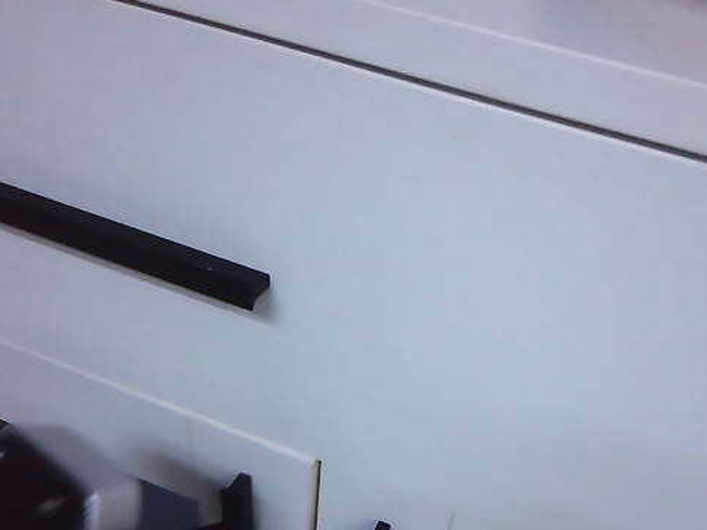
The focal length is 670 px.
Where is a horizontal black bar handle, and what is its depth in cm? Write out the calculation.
Position in the image: (105, 238)
Edges: (100, 257), (113, 221)
Apparent span = √((113 − 100)² + (257 − 221)²) = 38 px
True span ≈ 1.6 cm
Depth = focal length × true span / apparent span = 670 × 1.6 / 38 = 28.2 cm
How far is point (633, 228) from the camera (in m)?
0.208
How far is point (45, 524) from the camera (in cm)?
25.7
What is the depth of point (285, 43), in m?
0.212
